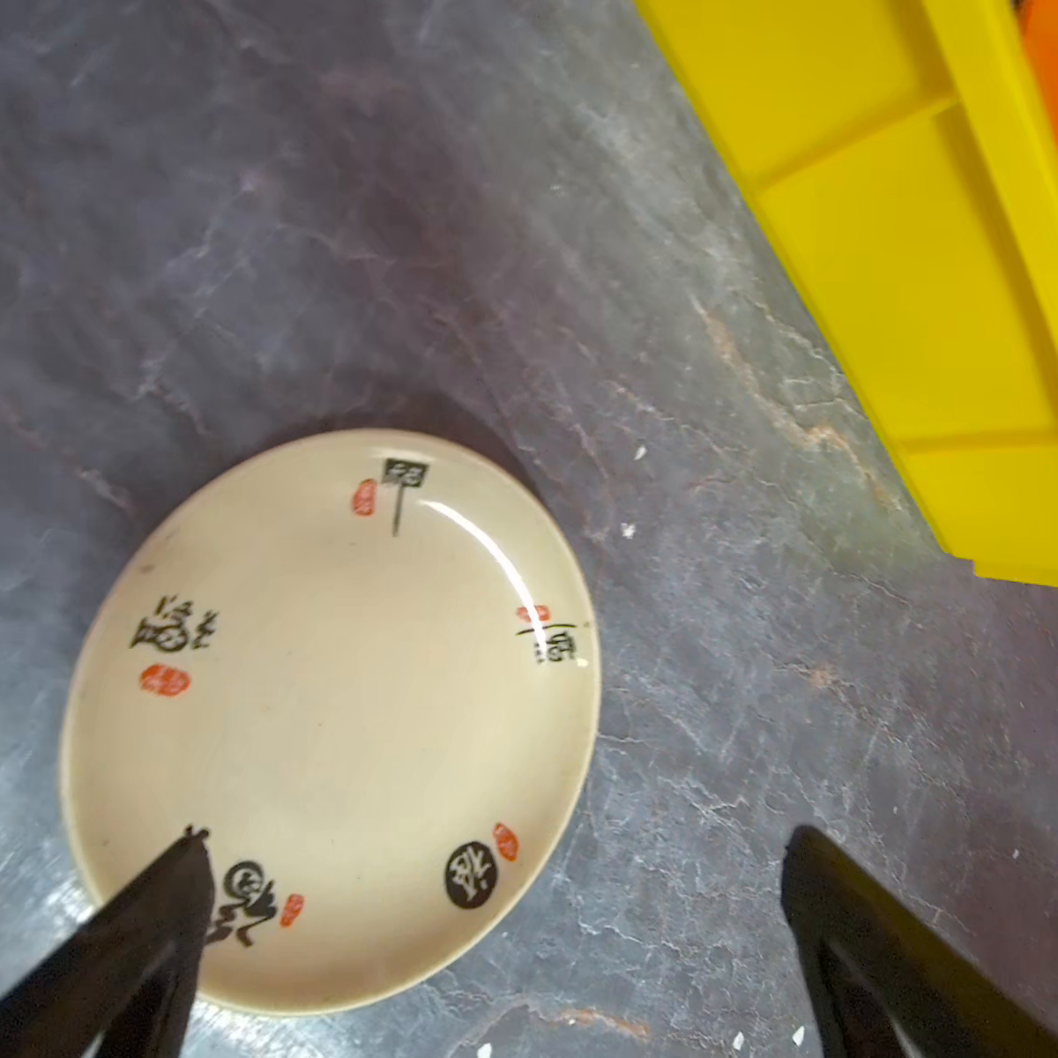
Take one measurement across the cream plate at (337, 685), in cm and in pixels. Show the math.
Real size ≈ 15.0 cm
Edges: (144, 545), (527, 887)
Apparent size = √((527 − 144)² + (887 − 545)²) = 513 px
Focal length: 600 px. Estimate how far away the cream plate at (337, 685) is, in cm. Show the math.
Depth = focal length × real size ÷ apparent size = 600 × 15.0 ÷ 513 = 17.5 cm
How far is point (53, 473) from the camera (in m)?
0.143
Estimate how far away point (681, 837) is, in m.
0.253
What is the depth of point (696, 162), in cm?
24.6
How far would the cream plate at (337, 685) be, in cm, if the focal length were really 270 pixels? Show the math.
Depth = focal length × real size ÷ apparent size = 270 × 15.0 ÷ 513 = 7.9 cm
